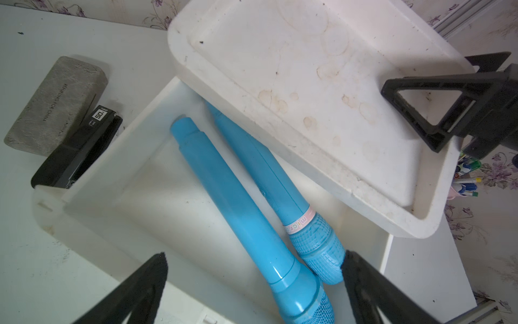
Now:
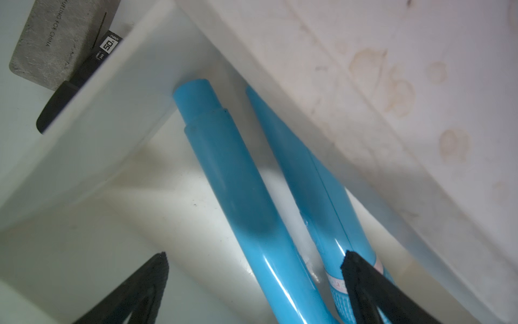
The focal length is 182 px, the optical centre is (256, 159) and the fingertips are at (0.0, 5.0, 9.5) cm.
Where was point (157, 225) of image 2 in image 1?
[160, 222]
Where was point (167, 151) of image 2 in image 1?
[166, 164]
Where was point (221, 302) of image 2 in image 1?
[215, 277]
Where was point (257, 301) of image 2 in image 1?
[244, 271]
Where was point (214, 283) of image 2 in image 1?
[208, 262]
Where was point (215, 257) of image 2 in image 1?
[207, 240]
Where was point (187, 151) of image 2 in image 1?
[181, 162]
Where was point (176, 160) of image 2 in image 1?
[173, 170]
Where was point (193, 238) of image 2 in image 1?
[188, 228]
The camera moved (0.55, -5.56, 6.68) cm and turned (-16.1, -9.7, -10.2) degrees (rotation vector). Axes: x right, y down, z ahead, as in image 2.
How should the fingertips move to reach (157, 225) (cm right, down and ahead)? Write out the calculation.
Same point in image 1: (160, 222)
Lens distortion: small
With the camera's turn undone = (160, 222) rotated by (16.1, 9.7, 10.2) degrees = (195, 153)
Shift in y = 153 - 225 = -72 px
Pixels from centre = 153 - 159 = -6 px
Depth = (focal length * move down - pixels from centre * move ahead) / shift = (182 * (-5.56) - (-6) * 6.68) / (-72) = (-1011.92 - (-40.08)) / (-72) = -971.84 / (-72) = 13.5 cm
Right of the camera ~ -7.3 cm
Down from the camera ~ 4.6 cm
From the fingertips = (right, down, depth) - fingertips = (-7.3, 4.6, 13.5) - (0.0, 5.0, 9.5) = (-7.3, -0.4, 4.0) cm
Would the fingertips close on that exact spot? no
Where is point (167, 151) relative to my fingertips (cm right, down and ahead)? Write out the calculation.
Same point in image 1: (166, 164)
Lens distortion: small
With the camera's turn undone = (166, 164) rotated by (16.1, 9.7, 10.2) degrees = (204, 100)
Shift in y = 100 - 151 = -51 px
Pixels from centre = 100 - 159 = -59 px
Depth = (focal length * move down - pixels from centre * move ahead) / shift = (182 * (-5.56) - (-59) * 6.68) / (-51) = (-1011.92 - (-394.12)) / (-51) = -617.8 / (-51) = 12.1 cm
Right of the camera = (x - centre x) * depth / focal length = (167 - 256) * 12.1 / 182 = -5.9 cm
Down from the camera = (y - centre y) * depth / focal length = (151 - 159) * 12.1 / 182 = -0.5 cm
From the fingertips = (right, down, depth) - fingertips = (-5.9, -0.5, 12.1) - (0.0, 5.0, 9.5) = (-5.9, -5.5, 2.6) cm
Would the fingertips close on that exact spot? no
